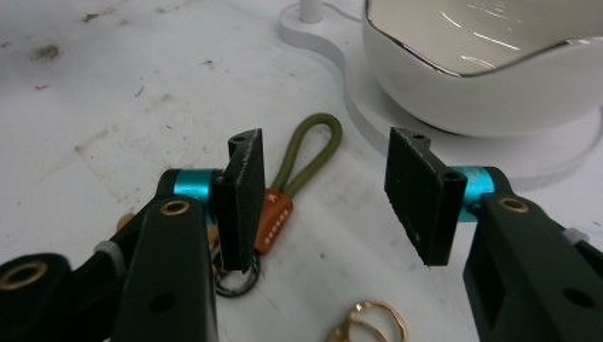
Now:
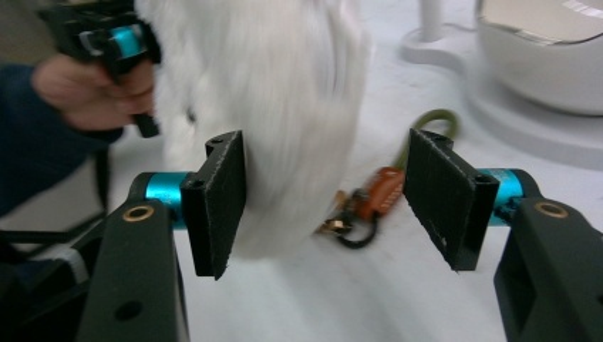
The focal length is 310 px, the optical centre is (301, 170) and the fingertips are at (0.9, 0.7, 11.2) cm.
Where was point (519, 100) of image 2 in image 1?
[394, 106]
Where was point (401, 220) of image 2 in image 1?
[286, 254]
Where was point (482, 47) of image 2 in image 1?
[364, 44]
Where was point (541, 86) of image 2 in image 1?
[416, 100]
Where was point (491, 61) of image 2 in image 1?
[373, 63]
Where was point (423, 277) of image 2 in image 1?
[311, 327]
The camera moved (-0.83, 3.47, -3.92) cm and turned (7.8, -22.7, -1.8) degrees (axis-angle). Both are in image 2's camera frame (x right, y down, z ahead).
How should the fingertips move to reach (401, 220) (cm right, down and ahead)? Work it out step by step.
Same point in image 1: (286, 254)
Lens distortion: small
Corrected for the turn = (286, 254) rotated by (-7.8, 22.7, 1.8) degrees = (412, 310)
Parallax in y = 310 - 220 = 90 px
Pixels from centre = 310 - 170 = 140 px
Depth = (focal length * move down - pixels from centre * move ahead) / parallax = (310 * 3.47 - 140 * (-3.92)) / 90 = (1075.7 - (-548.8)) / 90 = 1624.5 / 90 = 18.1 cm
Right of the camera = (x - centre x) * depth / focal length = (401 - 301) * 18.1 / 310 = 5.8 cm
Down from the camera = (y - centre y) * depth / focal length = (220 - 170) * 18.1 / 310 = 2.9 cm
From the fingertips = (right, down, depth) - fingertips = (5.8, 2.9, 18.1) - (0.9, 0.7, 11.2) = (4.9, 2.2, 6.9) cm
If I closed now, would that point be between the fingertips? no
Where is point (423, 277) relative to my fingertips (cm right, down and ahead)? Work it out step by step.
Same point in image 1: (311, 327)
Lens distortion: small
Corrected for the turn = (311, 327) rotated by (-7.8, 22.7, 1.8) degrees = (443, 407)
Parallax in y = 407 - 277 = 130 px
Pixels from centre = 407 - 170 = 237 px
Depth = (focal length * move down - pixels from centre * move ahead) / parallax = (310 * 3.47 - 237 * (-3.92)) / 130 = (1075.7 - (-929.04)) / 130 = 2004.74 / 130 = 15.4 cm
Right of the camera = (x - centre x) * depth / focal length = (423 - 301) * 15.4 / 310 = 6.1 cm
Down from the camera = (y - centre y) * depth / focal length = (277 - 170) * 15.4 / 310 = 5.3 cm
From the fingertips = (right, down, depth) - fingertips = (6.1, 5.3, 15.4) - (0.9, 0.7, 11.2) = (5.2, 4.6, 4.2) cm
If I closed now, would that point be between the fingertips? no
